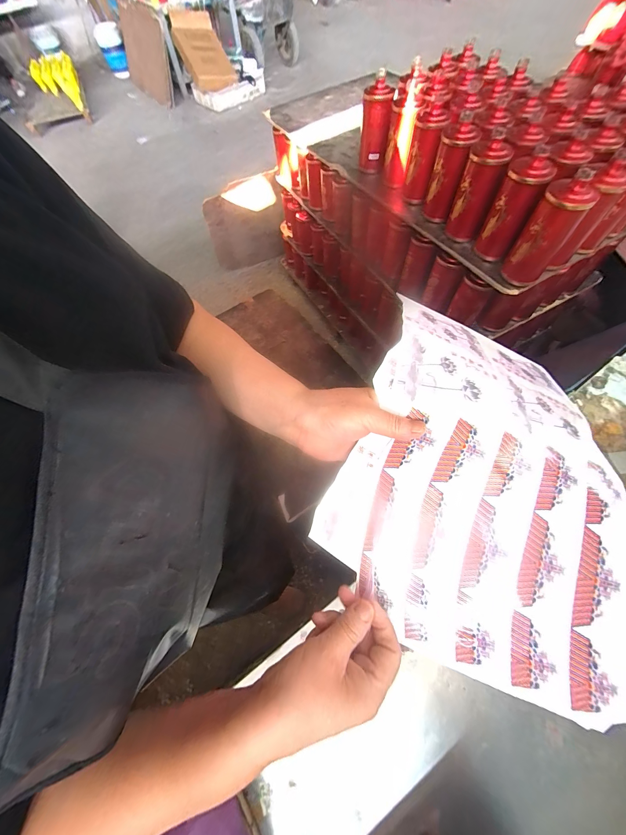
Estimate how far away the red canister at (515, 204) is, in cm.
64.8
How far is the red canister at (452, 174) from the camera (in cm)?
74.0
